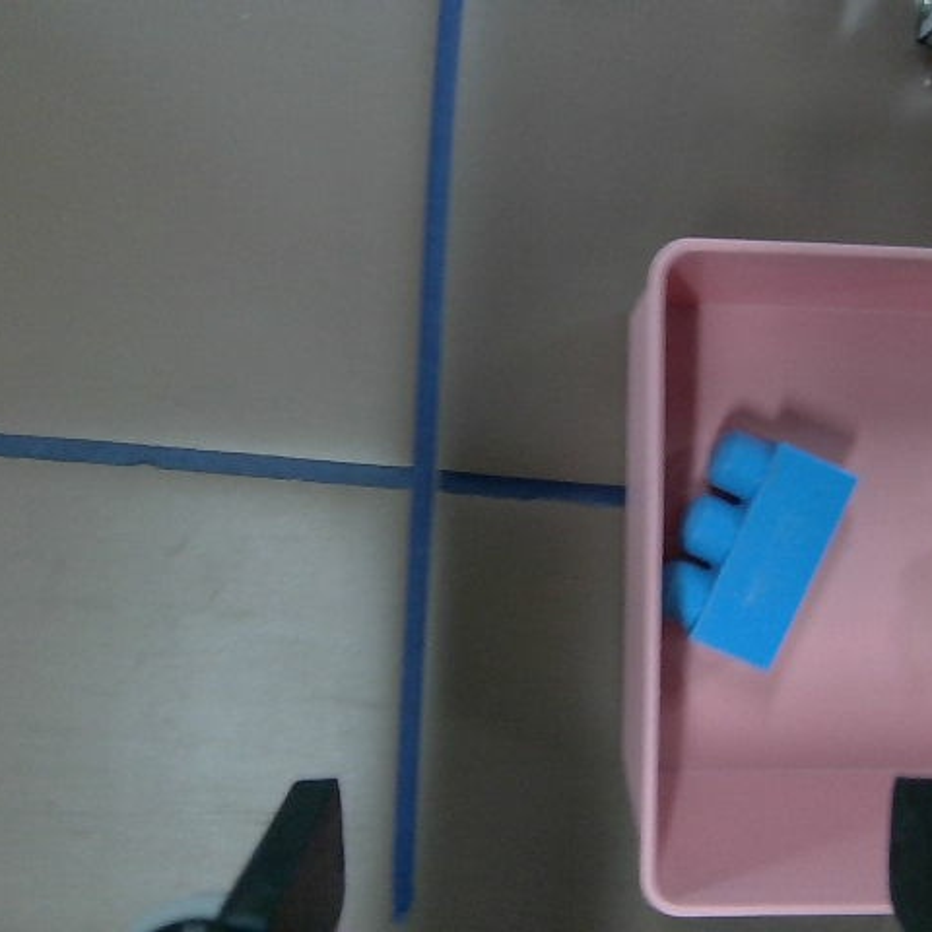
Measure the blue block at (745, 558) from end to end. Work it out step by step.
True size ≈ 9.3 cm
Edges: (706, 644), (795, 448)
Size in pixels = √((795 − 706)² + (644 − 448)²) = 215 px
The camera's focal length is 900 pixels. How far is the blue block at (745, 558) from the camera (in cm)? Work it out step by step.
Distance from the camera = focal length × true size ÷ size in pixels = 900 × 9.3 ÷ 215 = 38.9 cm
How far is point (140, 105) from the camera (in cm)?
38.5
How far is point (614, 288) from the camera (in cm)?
40.4
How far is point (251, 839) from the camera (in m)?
0.419
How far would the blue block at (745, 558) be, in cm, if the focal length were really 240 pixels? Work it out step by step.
Distance from the camera = focal length × true size ÷ size in pixels = 240 × 9.3 ÷ 215 = 10.4 cm
